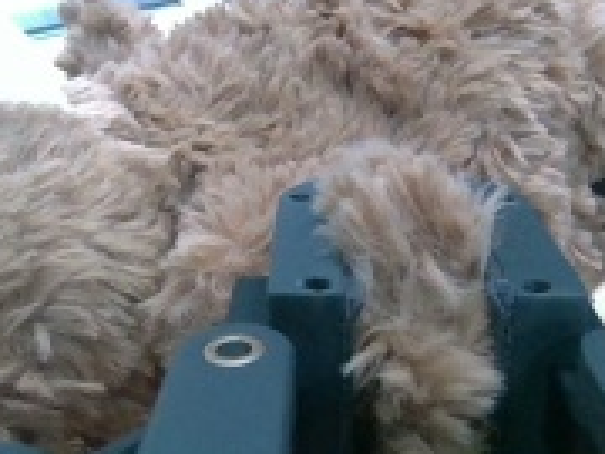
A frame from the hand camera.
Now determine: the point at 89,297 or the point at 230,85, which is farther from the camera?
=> Of the point at 89,297 and the point at 230,85, the camera is farther from the point at 230,85.
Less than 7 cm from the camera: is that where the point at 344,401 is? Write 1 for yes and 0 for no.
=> 0
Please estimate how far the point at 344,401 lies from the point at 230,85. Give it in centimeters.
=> The actual distance between the point at 344,401 and the point at 230,85 is close to 7.3 cm.
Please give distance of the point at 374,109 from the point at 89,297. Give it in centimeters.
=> Straight-line distance, the point at 374,109 to the point at 89,297: 6.4 cm.
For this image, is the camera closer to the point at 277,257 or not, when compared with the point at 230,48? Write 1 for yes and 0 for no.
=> 1
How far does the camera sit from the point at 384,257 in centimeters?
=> In camera coordinates, the point at 384,257 has a depth of 9.1 cm.
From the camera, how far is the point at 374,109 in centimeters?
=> The distance from the camera to the point at 374,109 is 14.0 cm.
